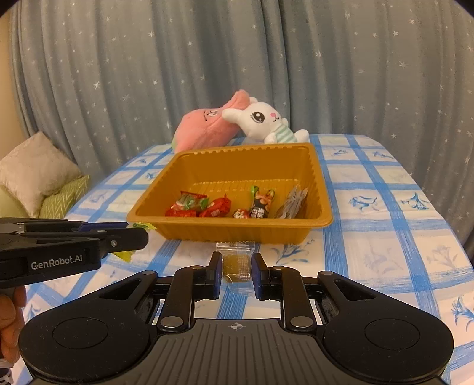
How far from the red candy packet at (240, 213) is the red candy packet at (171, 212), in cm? approximately 11.9 cm
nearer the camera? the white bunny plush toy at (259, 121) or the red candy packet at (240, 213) the red candy packet
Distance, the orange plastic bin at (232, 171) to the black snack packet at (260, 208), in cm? approximately 13.1 cm
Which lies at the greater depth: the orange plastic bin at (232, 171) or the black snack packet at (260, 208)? the orange plastic bin
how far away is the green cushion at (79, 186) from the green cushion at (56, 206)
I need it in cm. approximately 16.4 cm
